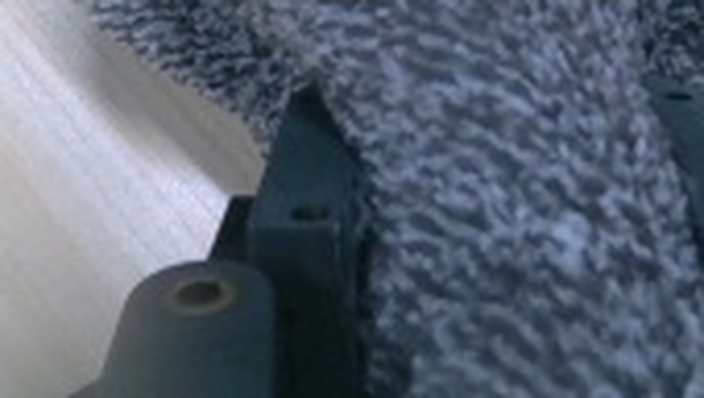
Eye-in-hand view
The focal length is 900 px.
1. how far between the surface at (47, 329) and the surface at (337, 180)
5.0 centimeters
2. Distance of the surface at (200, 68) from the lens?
9.9 centimeters
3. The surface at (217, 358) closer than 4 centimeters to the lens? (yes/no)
no
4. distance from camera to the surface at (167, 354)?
6.5 centimeters
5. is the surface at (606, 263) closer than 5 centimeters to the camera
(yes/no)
no
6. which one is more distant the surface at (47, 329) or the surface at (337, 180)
the surface at (47, 329)
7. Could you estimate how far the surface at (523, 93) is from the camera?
7.8 centimeters
